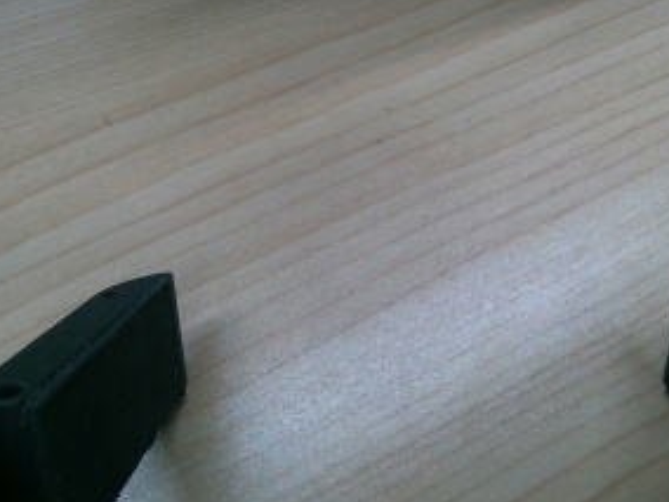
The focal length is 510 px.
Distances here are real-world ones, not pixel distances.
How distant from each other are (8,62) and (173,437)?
0.125 m

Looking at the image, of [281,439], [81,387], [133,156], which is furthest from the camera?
[133,156]

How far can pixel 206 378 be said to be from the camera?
0.112 m

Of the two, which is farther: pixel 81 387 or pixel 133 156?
pixel 133 156

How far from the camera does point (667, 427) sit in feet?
0.332

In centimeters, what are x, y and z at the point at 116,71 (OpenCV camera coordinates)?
(-6.4, -5.3, 15.5)

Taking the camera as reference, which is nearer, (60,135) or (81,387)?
(81,387)

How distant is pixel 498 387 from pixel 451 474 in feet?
0.068

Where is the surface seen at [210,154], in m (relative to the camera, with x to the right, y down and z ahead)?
(-0.033, -0.026, 0.139)

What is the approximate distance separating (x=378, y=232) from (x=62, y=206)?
0.263ft

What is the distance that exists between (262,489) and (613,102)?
133 millimetres

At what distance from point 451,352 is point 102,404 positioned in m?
0.070

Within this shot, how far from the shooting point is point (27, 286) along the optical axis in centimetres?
12.3

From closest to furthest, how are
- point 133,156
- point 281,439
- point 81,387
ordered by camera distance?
point 81,387, point 281,439, point 133,156

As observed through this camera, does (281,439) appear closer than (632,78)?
Yes

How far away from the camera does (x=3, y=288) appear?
4.83 inches

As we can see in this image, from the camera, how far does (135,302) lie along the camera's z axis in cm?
8.0

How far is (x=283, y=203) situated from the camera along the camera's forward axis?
5.12 inches

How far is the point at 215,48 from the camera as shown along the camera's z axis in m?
0.158

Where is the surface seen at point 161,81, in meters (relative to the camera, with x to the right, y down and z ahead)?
(-0.050, -0.049, 0.153)

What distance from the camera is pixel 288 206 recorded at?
0.426 feet

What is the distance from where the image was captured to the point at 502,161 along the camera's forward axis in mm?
132

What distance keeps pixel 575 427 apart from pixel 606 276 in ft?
0.120
